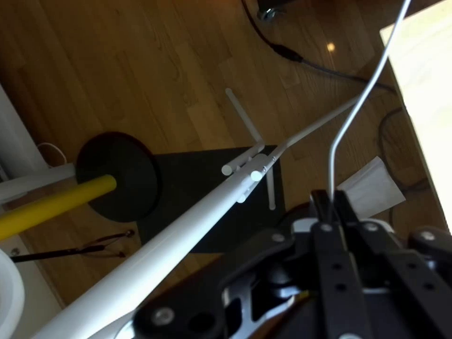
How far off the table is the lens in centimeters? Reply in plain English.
It's 35.2cm up.
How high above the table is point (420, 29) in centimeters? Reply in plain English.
Its height is 0.0cm.
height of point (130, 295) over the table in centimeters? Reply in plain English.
It's 14.1cm up.
